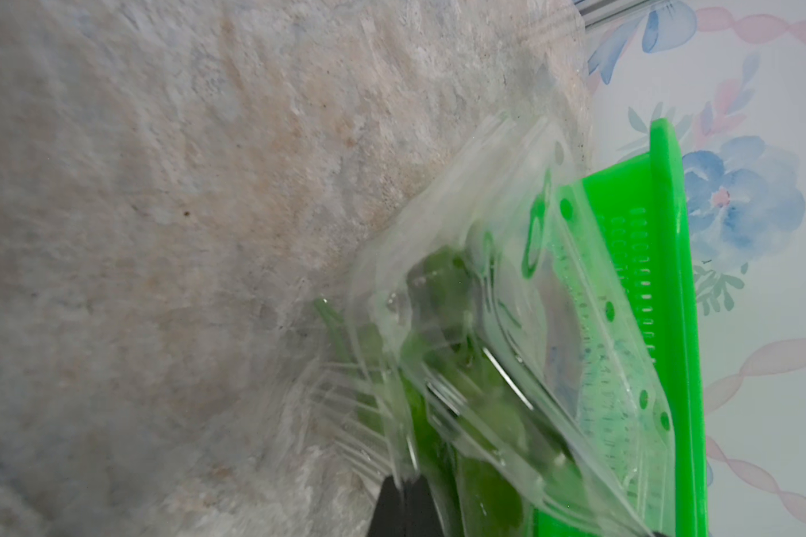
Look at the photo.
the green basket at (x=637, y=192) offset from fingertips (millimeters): 150 to the right; 19 up; 181 forward
